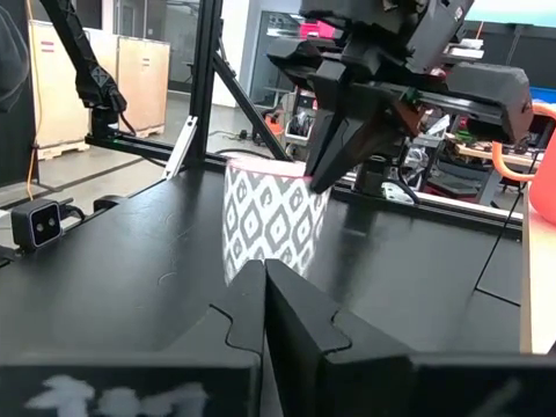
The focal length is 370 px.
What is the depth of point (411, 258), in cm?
51.5
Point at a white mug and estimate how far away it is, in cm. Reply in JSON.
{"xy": [273, 209], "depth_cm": 27.5}
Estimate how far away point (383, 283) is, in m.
0.452
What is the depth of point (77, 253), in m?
0.433
